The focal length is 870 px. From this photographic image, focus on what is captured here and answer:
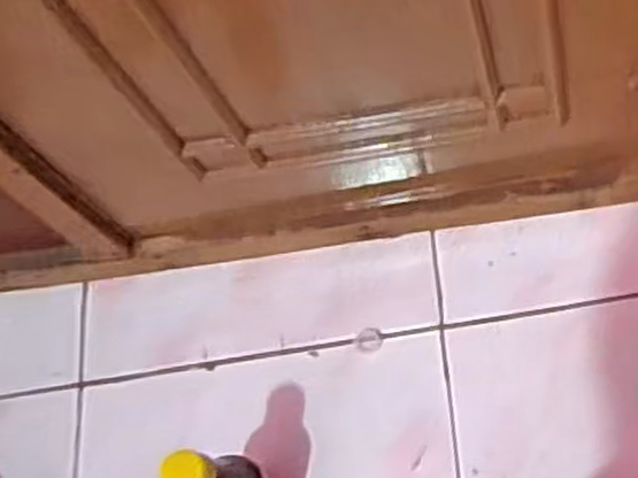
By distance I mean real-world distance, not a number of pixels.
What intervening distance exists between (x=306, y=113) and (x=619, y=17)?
15.53 inches

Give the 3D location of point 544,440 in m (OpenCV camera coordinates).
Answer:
(0.172, 0.158, 0.654)

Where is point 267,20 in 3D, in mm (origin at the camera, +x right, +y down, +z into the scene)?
(-39, -198, 872)

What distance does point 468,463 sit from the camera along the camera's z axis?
66.9 cm

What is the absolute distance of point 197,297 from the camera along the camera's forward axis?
0.819 metres

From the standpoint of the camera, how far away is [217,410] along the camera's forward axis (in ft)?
2.526

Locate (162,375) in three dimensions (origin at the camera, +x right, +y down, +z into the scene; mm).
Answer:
(-124, 117, 793)

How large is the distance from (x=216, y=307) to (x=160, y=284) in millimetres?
58

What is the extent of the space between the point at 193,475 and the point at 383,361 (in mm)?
193

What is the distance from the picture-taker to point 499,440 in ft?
2.192

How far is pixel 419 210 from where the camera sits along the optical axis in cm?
76.3

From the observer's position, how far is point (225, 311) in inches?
31.71

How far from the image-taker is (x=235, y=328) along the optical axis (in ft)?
2.619

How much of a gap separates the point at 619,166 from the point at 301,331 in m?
0.303

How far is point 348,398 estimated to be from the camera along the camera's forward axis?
727 millimetres

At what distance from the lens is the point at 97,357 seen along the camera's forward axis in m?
0.821
